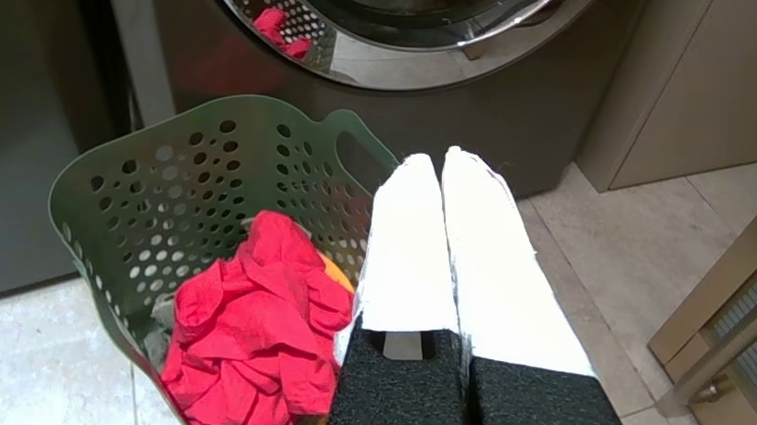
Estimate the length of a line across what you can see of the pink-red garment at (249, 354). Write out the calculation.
Actual span ≈ 21.3 cm
Edge pixels: (183, 416), (331, 279)
Span in the image = √((331 - 183)² + (416 - 279)²) = 202 px
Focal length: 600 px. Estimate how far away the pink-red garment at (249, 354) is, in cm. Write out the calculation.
Depth = focal length · actual span / span in the image = 600 · 21.3 / 202 = 63.3 cm
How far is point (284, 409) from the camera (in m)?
0.623
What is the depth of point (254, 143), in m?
0.731
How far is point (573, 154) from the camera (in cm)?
115.5
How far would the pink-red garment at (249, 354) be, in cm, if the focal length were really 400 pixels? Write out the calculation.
Depth = focal length · actual span / span in the image = 400 · 21.3 / 202 = 42.2 cm
